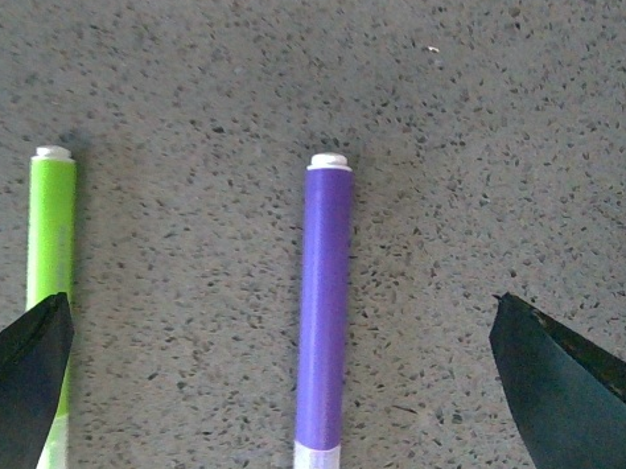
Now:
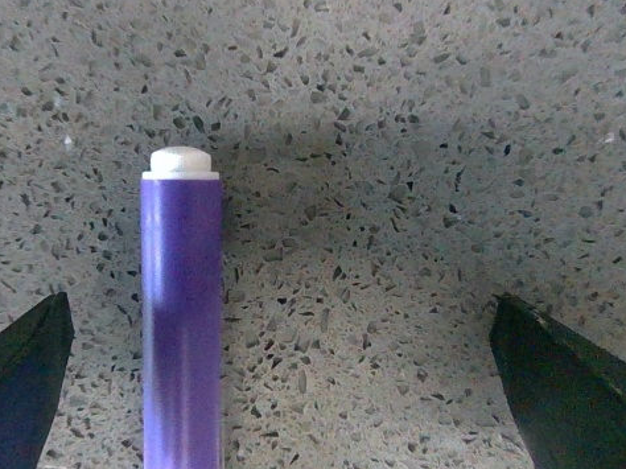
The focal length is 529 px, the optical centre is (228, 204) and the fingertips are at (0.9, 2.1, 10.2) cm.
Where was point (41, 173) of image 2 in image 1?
[241, 168]
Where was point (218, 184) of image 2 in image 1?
[351, 174]
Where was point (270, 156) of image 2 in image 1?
[377, 162]
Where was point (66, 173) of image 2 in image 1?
[255, 168]
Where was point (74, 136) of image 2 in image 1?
[262, 147]
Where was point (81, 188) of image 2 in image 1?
[264, 177]
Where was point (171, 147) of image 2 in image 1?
[322, 153]
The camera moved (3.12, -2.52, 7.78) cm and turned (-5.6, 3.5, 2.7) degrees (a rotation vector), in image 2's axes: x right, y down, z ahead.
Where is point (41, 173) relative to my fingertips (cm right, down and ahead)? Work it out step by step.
Match in image 1: (241, 168)
Lens distortion: small
With the camera's turn undone = (241, 168) rotated by (5.6, -3.5, -2.7) degrees = (206, 116)
Disparity in x = 206 - 41 = 165 px
Pixels from centre = 206 - 228 = -22 px
Depth = (focal length × move right - pixels from centre × move ahead) / disparity = (529 × 3.12 - (-22) × 7.78) / 165 = (1650.48 - (-171.16)) / 165 = 1821.64 / 165 = 11.0 cm
Right of the camera = (x - centre x) × depth / focal length = (41 - 228) × 11.0 / 529 = -3.9 cm
Down from the camera = (y - centre y) × depth / focal length = (173 - 204) × 11.0 / 529 = -0.6 cm
Offset = (right, down, depth) - fingertips = (-3.9, -0.6, 11.0) - (0.9, 2.1, 10.2) = (-4.8, -2.7, 0.8) cm
Between the fingers? no
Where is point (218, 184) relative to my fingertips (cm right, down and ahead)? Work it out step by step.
Match in image 1: (351, 174)
Lens distortion: small
With the camera's turn undone = (351, 174) rotated by (5.6, -3.5, -2.7) degrees = (316, 117)
Disparity in x = 316 - 218 = 98 px
Pixels from centre = 316 - 228 = 88 px
Depth = (focal length × move right - pixels from centre × move ahead) / disparity = (529 × 3.12 - 88 × 7.78) / 98 = (1650.48 - 684.64) / 98 = 965.84 / 98 = 9.9 cm
Right of the camera = (x - centre x) × depth / focal length = (218 - 228) × 9.9 / 529 = -0.2 cm
Down from the camera = (y - centre y) × depth / focal length = (184 - 204) × 9.9 / 529 = -0.4 cm
Offset = (right, down, depth) - fingertips = (-0.2, -0.4, 9.9) - (0.9, 2.1, 10.2) = (-1.1, -2.5, -0.3) cm
Between the fingers? no
